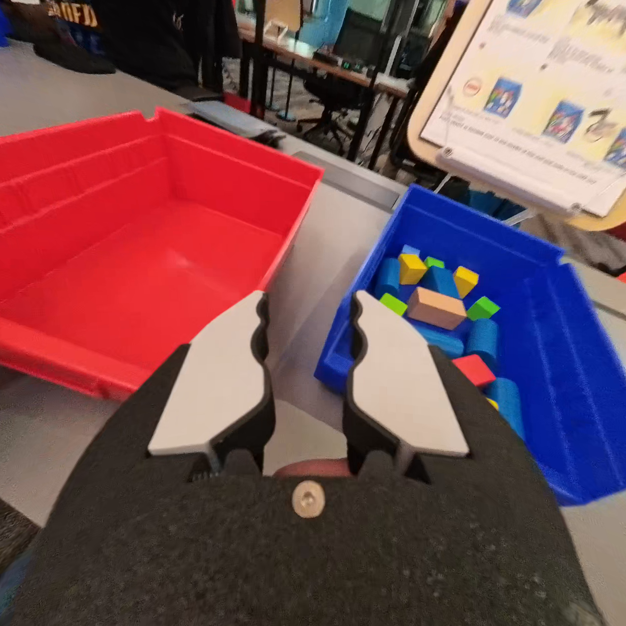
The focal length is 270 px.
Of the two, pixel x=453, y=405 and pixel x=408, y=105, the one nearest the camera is pixel x=453, y=405.
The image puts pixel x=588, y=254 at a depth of 262 centimeters.
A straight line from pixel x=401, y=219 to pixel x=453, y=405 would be 37 centimeters long.
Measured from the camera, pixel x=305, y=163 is 32 centimeters away.
